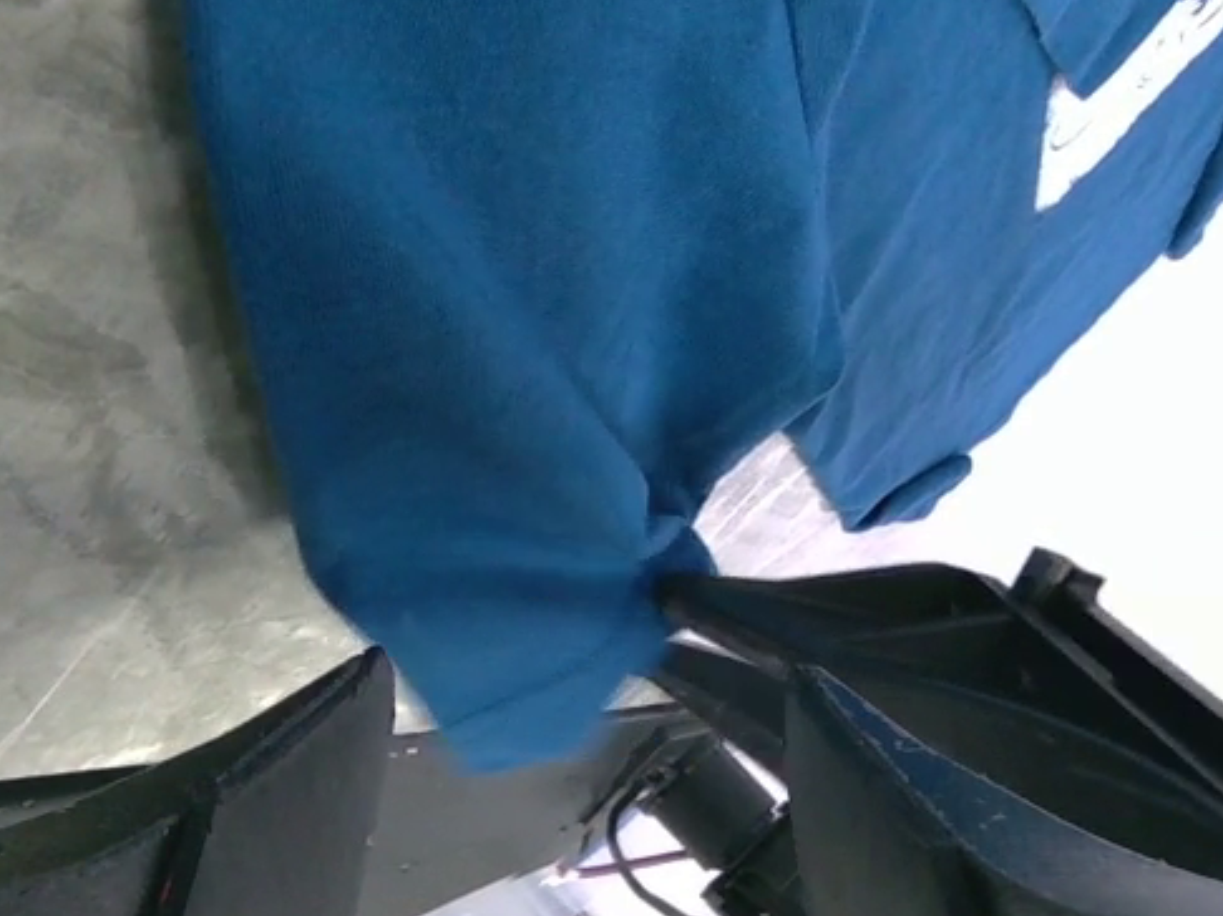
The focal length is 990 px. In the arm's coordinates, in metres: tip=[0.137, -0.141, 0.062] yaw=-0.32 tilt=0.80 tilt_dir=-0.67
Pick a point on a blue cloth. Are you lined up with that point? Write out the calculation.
Blue cloth: at (582, 222)
Going straight down, the gripper lands at: (395, 483)
Offset right in the picture ≈ 0.048 m
Offset up in the picture ≈ 0.021 m
Picture right, in the arm's axes = (cos(yaw), sin(yaw)) = (cos(-0.32), sin(-0.32)) = (0.949, -0.315)
Picture up, in the arm's axes = (-sin(yaw), cos(yaw)) = (0.315, 0.949)
Move = offset right × picture right + offset up × picture up = 0.048 × (0.949, -0.315) + 0.021 × (0.315, 0.949) = (0.052, 0.005) m
Goal = tip + move = (0.137, -0.141) + (0.052, 0.005) = (0.189, -0.136) m
Distance to move = √(0.052² + 0.005²) = 0.052 m
Lined up (within 0.02 m)? 0.052 ≥ 0.02, so no
